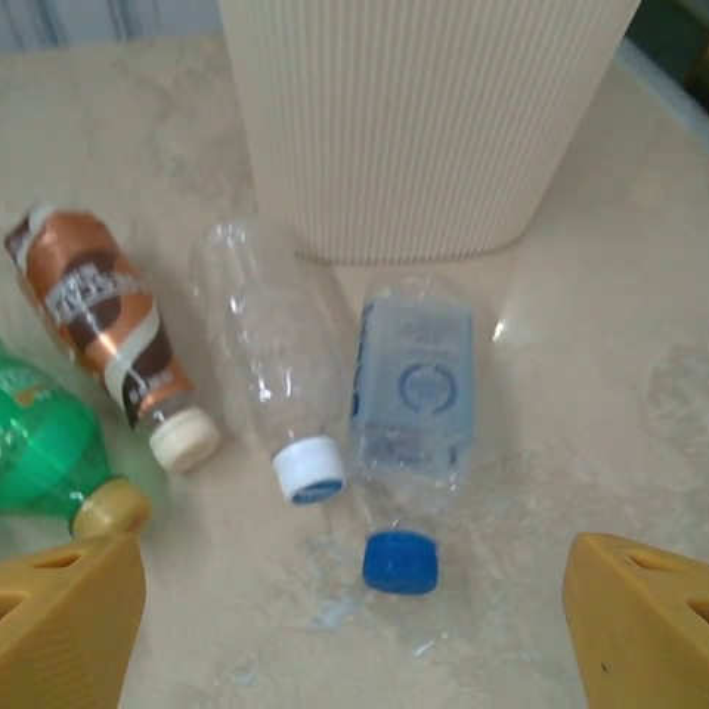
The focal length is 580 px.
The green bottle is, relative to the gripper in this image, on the left.
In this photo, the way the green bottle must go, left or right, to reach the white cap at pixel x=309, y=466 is right.
